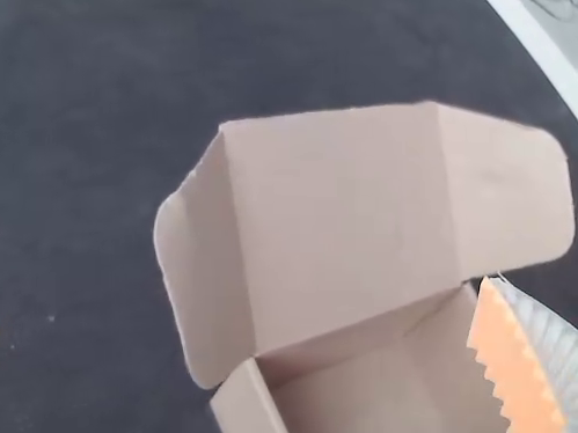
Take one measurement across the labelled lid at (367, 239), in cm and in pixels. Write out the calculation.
Real span ≈ 13.0 cm
Edges: (320, 112), (394, 309)
Span in pixels = √((394 - 320)² + (309 - 112)²) = 210 px
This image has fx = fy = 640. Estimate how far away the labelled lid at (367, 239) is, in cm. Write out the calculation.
Distance from the camera = focal length · real span / span in pixels = 640 · 13.0 / 210 = 39.6 cm
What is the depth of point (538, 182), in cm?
38.3
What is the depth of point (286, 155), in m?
0.356
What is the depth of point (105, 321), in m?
0.426
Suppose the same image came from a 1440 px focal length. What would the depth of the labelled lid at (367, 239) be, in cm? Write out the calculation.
Distance from the camera = focal length · real span / span in pixels = 1440 · 13.0 / 210 = 89.1 cm
